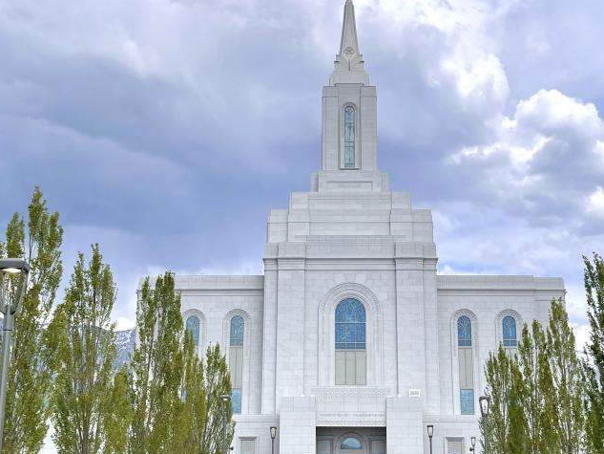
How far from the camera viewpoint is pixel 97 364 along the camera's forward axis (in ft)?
77.4

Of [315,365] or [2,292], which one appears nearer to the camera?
[2,292]

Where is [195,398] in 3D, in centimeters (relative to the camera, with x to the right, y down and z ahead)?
(-435, 696, 3355)

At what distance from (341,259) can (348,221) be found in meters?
3.82

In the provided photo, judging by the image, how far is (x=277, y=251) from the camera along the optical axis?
196ft

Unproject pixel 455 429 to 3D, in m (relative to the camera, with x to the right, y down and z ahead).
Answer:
(10.59, 13.91, 55.94)

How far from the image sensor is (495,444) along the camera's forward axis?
37.2 meters

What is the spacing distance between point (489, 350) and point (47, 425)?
4412 centimetres

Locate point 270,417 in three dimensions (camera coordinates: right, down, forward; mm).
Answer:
(-2145, 13072, 56483)

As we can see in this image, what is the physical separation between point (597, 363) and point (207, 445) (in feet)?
61.8

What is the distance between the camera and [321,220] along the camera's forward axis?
6166cm

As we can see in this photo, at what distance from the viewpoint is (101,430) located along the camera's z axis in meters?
23.2

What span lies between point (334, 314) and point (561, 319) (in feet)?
90.9

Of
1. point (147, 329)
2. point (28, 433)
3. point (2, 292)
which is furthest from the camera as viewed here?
point (147, 329)

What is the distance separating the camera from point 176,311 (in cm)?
3044

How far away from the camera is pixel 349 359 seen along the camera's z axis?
58.2 metres

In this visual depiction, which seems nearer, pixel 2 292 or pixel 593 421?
pixel 2 292

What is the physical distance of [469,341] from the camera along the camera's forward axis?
2360 inches

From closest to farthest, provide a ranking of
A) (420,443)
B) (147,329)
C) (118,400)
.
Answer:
(118,400) → (147,329) → (420,443)

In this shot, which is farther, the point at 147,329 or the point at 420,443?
the point at 420,443

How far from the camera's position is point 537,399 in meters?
33.2

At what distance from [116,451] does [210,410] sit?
44.9 ft

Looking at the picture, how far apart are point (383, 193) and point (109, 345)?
40.7 metres
